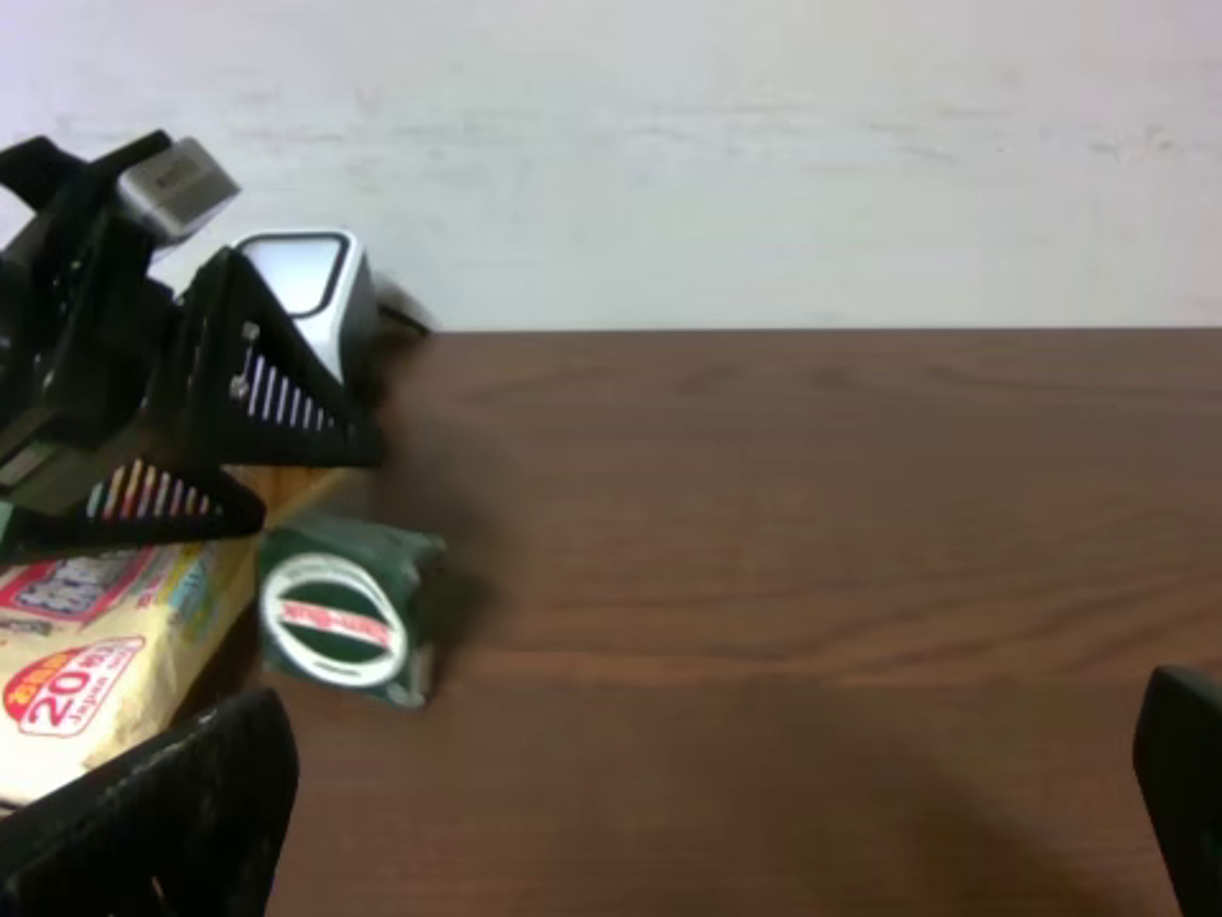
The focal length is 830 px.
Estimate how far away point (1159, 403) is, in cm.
50.3
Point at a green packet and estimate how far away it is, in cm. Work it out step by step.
Pixel: (337, 597)
Edge pixels: (257, 604), (425, 613)
Apparent span = sqrt((425 - 257)^2 + (613 - 604)^2) = 168 px
Actual span: about 6.0 cm
Depth = focal length * actual span / apparent span = 830 * 6.0 / 168 = 29.6 cm
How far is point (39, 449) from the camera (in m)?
0.21
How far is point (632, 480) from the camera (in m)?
0.44
